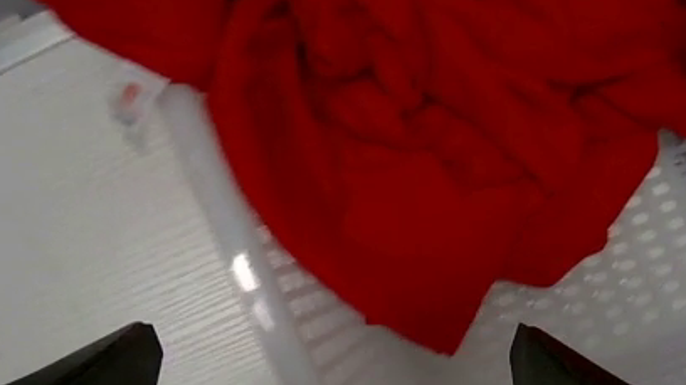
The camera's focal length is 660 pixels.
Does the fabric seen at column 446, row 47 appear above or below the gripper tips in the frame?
In the frame, the fabric seen at column 446, row 47 is above the gripper tips.

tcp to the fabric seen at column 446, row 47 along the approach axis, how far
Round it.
Around 17 cm forward.

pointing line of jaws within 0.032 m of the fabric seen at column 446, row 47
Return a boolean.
false

